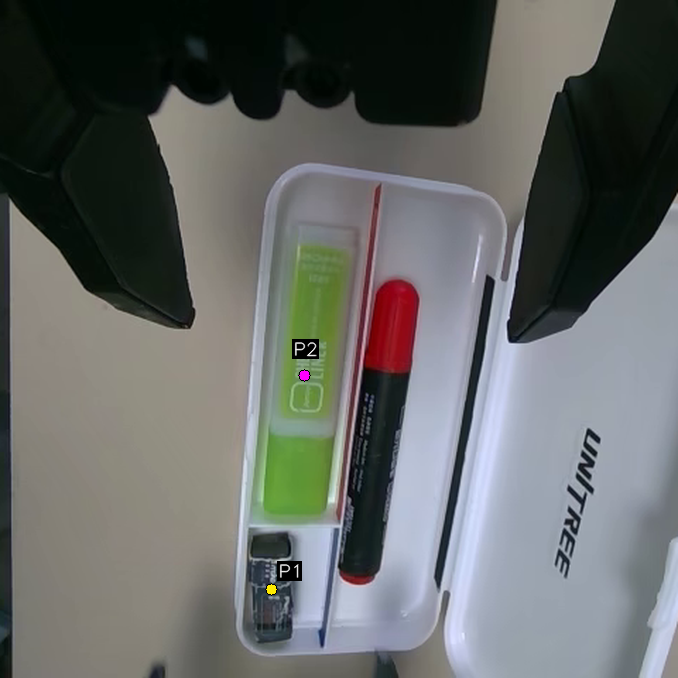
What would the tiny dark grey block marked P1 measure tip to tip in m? about 0.046 m
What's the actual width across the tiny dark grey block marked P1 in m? about 0.016 m
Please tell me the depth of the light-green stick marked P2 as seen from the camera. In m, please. about 0.203 m
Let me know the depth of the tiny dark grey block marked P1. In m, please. about 0.222 m
